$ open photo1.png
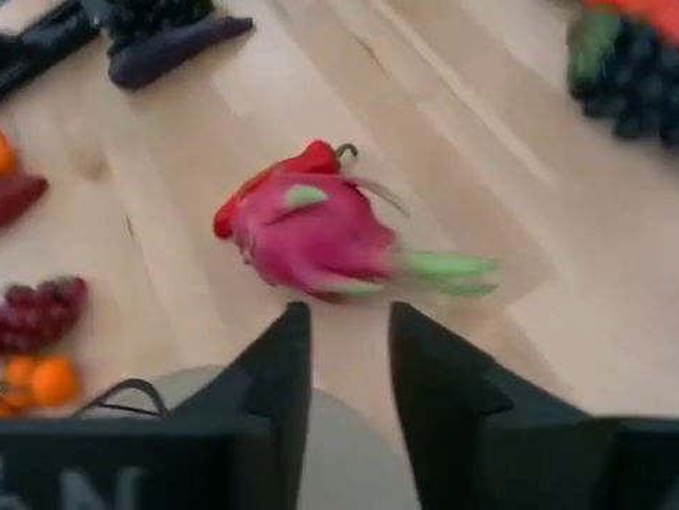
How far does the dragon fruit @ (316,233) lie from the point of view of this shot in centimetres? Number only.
31.1
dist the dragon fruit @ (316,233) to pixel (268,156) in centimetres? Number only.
15.4
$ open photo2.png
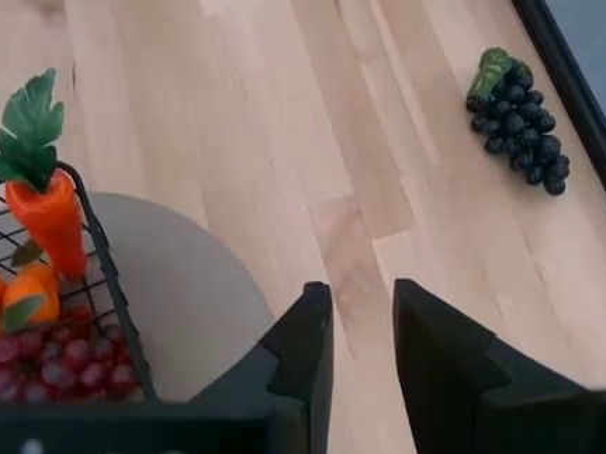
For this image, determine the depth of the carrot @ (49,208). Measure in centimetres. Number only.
28.8
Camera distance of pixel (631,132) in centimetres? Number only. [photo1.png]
34.4
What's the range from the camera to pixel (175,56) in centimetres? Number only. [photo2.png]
48.1
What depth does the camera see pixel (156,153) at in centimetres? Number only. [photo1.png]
46.4
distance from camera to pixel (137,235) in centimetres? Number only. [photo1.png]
43.3
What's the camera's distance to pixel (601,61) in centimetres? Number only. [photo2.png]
141.9
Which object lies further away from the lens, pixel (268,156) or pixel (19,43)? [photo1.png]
pixel (19,43)
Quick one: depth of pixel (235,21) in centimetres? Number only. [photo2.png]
49.6
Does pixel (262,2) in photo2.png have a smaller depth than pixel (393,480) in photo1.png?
No.
